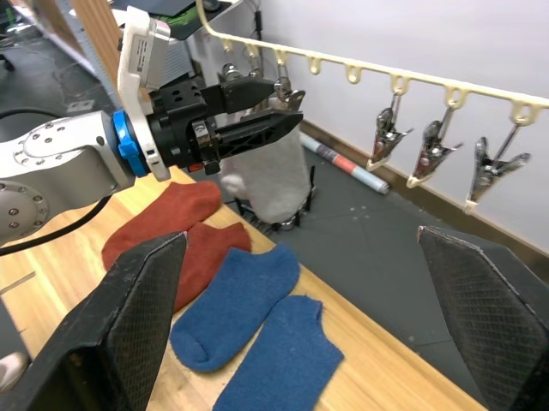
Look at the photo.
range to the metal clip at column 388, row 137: 9.1 in
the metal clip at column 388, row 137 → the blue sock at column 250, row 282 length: 9.4 in
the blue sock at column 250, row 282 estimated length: 6.8 in
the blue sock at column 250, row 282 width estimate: 3.0 in
